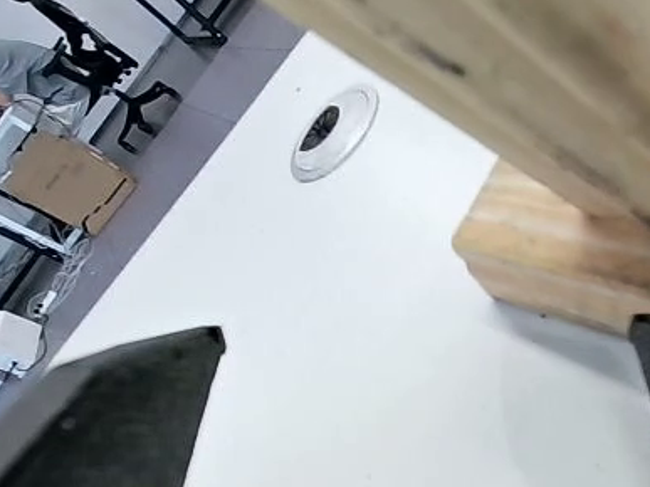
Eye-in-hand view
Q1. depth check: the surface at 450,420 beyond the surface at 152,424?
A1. Yes

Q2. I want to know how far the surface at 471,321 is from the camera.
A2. ~157mm

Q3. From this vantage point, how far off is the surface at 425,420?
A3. ~147mm

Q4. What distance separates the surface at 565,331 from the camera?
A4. ~132mm

